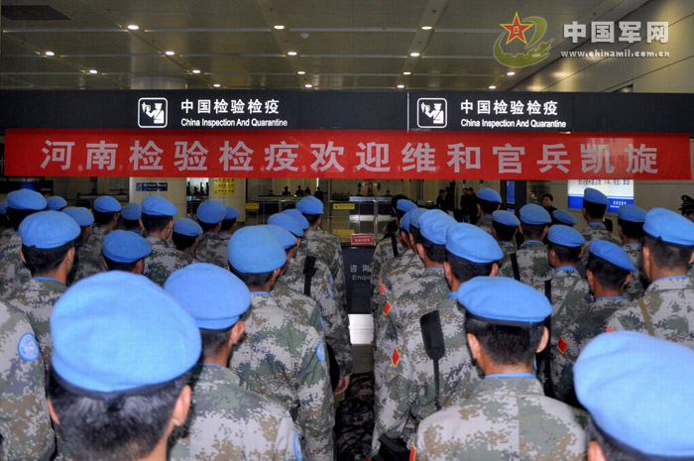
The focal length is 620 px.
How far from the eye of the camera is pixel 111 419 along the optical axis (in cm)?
101

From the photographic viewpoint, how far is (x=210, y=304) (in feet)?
5.66

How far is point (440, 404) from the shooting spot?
7.69 ft

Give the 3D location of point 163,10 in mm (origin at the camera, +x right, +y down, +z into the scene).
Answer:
(-2741, -3281, 9234)

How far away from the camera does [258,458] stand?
1.63 metres

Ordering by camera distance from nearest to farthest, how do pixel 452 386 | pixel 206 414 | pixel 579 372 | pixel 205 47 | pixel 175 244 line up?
pixel 579 372, pixel 206 414, pixel 452 386, pixel 175 244, pixel 205 47

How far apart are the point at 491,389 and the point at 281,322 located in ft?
3.15

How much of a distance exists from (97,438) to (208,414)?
0.63m

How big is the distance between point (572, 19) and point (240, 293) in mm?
9812

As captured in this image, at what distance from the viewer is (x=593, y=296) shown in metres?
3.99

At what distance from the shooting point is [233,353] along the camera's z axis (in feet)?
7.88

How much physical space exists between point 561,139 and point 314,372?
4.58m

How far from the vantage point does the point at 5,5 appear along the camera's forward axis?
8922 millimetres

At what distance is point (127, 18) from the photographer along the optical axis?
31.7 ft

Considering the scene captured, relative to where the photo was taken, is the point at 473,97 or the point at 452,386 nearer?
the point at 452,386

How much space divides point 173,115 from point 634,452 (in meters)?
5.53

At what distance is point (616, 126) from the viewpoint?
5.74 metres

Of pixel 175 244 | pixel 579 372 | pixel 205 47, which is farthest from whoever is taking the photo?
pixel 205 47

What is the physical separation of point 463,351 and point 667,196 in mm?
8176

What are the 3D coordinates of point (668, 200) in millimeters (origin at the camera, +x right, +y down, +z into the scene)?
(4787, -443, 9219)

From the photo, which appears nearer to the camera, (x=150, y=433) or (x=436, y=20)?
(x=150, y=433)

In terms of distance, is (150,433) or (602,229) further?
(602,229)

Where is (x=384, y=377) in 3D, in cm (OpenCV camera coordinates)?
(15, 60, 253)
